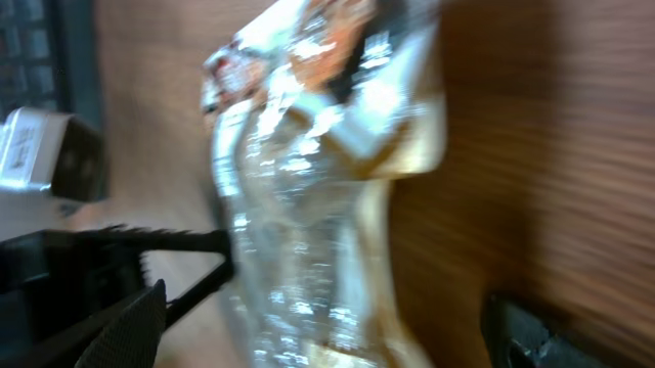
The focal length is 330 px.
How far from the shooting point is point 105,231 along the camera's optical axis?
0.161 meters

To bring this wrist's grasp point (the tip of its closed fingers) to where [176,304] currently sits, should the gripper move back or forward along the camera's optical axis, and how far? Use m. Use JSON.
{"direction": "forward", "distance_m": 0.067}

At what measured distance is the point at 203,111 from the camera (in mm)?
205

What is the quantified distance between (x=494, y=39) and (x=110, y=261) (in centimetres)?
18.1

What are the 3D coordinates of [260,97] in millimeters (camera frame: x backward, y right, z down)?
(-121, -23, -31)

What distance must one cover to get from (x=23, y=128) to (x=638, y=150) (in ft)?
0.758

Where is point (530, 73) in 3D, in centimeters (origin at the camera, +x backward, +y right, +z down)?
(-8.0, 5.0, -2.7)

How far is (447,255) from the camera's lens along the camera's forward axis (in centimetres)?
10.3

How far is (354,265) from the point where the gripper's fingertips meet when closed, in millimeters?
20

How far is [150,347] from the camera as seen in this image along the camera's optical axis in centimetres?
8.8

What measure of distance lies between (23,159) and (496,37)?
202mm

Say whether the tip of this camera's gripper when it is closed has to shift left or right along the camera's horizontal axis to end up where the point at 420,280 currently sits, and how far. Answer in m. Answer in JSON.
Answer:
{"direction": "right", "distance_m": 0.032}

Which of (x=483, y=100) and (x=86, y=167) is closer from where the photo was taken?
(x=483, y=100)

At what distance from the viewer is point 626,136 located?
70mm

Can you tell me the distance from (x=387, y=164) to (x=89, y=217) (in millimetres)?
581

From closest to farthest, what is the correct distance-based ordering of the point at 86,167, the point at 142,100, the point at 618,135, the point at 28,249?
the point at 618,135
the point at 28,249
the point at 86,167
the point at 142,100

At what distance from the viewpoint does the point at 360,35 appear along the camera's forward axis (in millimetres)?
87

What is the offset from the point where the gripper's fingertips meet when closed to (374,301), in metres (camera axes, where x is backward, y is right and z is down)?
(-0.015, 0.017, 0.004)

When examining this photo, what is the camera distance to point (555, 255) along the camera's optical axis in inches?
3.25

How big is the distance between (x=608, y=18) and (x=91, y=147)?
0.758 feet

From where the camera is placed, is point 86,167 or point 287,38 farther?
point 86,167

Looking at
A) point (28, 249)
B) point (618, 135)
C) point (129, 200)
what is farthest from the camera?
point (129, 200)

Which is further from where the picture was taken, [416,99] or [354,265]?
[354,265]

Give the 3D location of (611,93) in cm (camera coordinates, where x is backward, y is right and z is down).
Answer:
(-7.1, 6.2, -1.9)

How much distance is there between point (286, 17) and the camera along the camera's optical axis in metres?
0.109

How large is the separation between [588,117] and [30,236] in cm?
19.5

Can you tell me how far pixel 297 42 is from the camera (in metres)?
0.104
